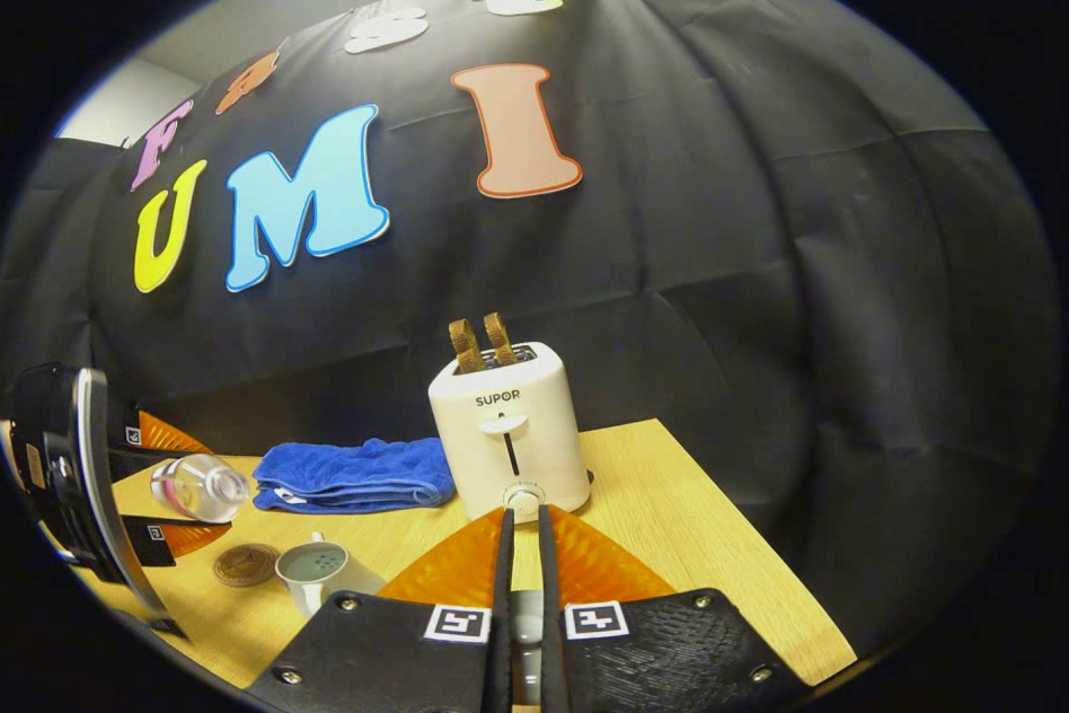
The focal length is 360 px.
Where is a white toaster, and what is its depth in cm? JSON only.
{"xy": [502, 407], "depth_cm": 27.7}
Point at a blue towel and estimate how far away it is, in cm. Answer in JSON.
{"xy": [371, 477], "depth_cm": 37.7}
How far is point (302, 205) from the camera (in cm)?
46.1
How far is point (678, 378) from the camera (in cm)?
49.0
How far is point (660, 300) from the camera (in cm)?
48.5
